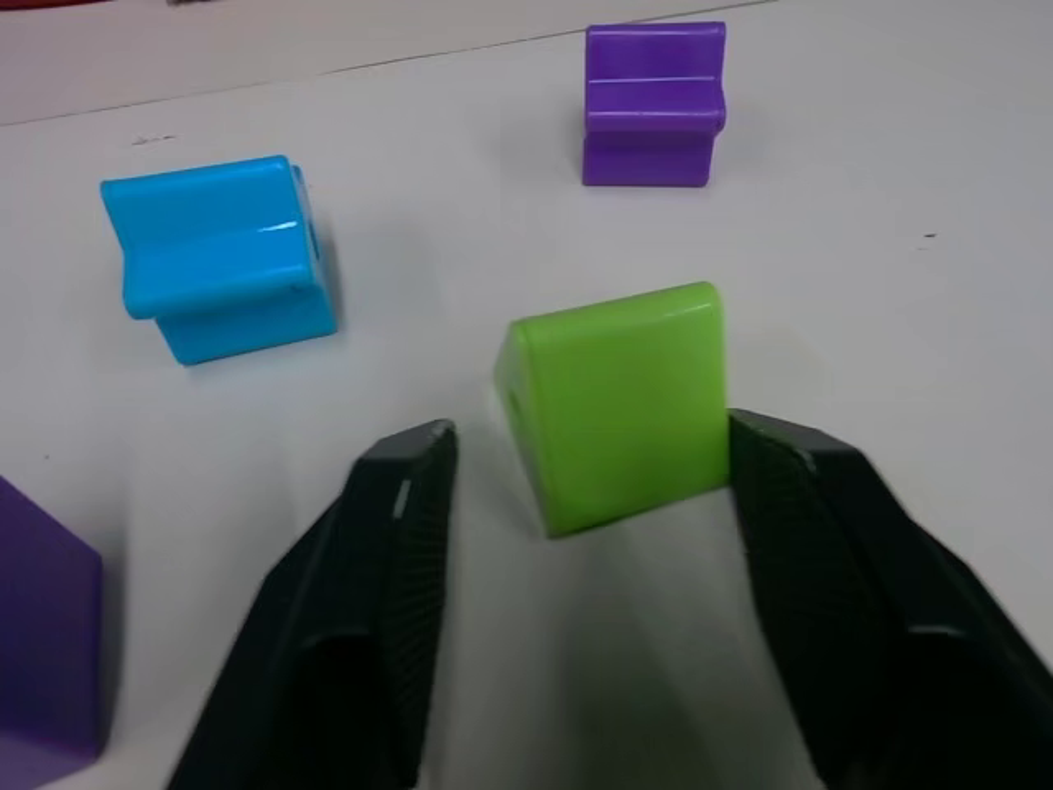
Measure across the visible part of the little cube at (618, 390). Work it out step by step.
Real size: about 3.2 cm
Edges: (601, 304), (644, 512)
Size in the image = sqrt((644 - 601)^2 + (512 - 304)^2) = 212 px
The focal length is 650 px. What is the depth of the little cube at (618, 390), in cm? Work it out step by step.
Depth = focal length * real size / size in the image = 650 * 3.2 / 212 = 9.8 cm
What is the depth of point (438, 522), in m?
0.093
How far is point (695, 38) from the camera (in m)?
0.135
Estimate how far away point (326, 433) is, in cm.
10.7
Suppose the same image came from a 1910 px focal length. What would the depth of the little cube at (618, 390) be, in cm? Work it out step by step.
Depth = focal length * real size / size in the image = 1910 * 3.2 / 212 = 28.8 cm
